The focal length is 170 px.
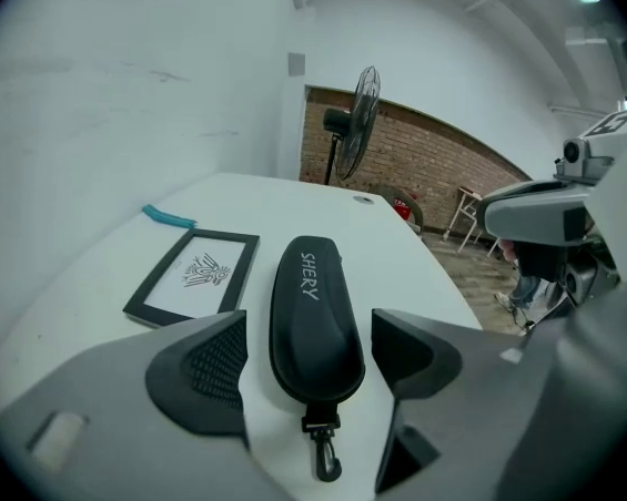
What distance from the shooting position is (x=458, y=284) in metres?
1.373

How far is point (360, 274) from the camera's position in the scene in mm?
215

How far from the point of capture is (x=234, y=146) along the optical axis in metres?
0.567

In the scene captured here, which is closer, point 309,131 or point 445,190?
point 309,131

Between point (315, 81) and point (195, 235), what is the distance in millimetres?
1656

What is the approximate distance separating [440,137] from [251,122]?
1975mm

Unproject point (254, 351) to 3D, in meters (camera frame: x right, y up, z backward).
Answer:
(-0.045, -0.081, -0.119)

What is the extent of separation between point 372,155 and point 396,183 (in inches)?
17.47

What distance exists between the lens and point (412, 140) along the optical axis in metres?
1.437

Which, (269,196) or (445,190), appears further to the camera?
(445,190)

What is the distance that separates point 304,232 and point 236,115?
625 millimetres

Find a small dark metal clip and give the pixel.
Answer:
[326,459]

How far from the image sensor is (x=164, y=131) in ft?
0.770

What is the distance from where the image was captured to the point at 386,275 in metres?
0.221

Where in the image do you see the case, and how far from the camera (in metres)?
(316, 308), 0.114 metres

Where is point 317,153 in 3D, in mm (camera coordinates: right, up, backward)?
(52, 983, -1539)

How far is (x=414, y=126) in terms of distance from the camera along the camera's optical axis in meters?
1.348

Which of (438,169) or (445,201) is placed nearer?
(438,169)

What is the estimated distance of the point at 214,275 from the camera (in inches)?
6.49
